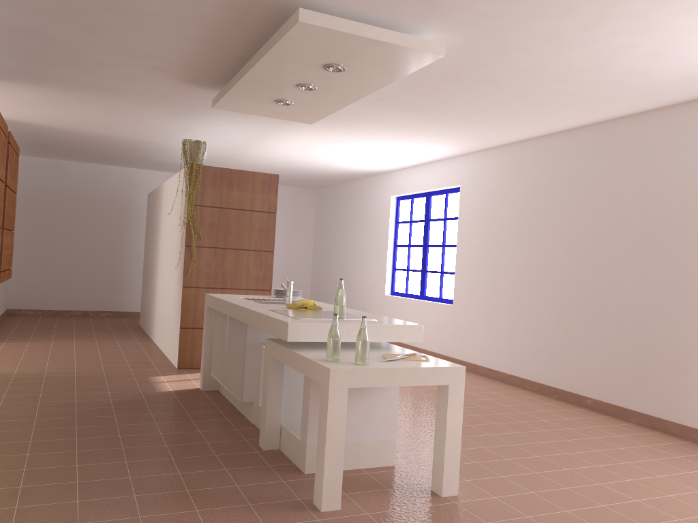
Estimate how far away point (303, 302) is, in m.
4.045
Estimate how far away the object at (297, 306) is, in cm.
403.7
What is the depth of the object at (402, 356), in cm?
314.5
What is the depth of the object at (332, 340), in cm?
294.4
